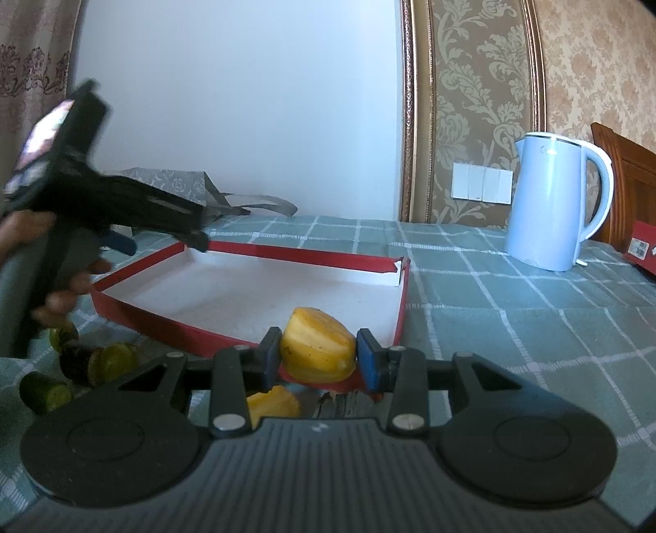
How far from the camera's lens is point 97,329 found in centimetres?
25.3

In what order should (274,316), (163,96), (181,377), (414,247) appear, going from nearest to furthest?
(181,377) → (274,316) → (414,247) → (163,96)

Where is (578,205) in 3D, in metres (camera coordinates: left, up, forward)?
(-0.440, 0.095, 0.375)

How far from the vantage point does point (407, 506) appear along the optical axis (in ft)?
0.11

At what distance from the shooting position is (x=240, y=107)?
771 millimetres

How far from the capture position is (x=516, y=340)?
0.25 meters

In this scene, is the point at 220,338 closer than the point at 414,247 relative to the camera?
Yes

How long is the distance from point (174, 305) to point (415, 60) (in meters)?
0.71

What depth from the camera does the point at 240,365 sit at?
91 mm

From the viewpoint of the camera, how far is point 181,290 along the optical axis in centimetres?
33.7

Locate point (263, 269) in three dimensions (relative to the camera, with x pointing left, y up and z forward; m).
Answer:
(0.074, -0.011, 0.394)

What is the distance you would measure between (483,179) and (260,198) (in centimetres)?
54.8

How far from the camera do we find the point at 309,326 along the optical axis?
5.25 inches

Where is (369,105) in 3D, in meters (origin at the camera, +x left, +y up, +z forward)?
(-0.131, 0.411, 0.731)

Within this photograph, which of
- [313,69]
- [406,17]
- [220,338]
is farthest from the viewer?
[313,69]

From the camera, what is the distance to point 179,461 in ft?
0.14

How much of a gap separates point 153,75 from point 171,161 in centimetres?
31.8

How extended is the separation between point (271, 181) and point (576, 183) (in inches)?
29.17

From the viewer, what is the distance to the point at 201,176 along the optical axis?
0.55m

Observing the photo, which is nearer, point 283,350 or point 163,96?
point 283,350

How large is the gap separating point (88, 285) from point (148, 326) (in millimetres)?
71

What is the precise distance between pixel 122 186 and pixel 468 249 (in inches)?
20.05

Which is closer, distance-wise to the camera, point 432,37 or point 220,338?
point 220,338
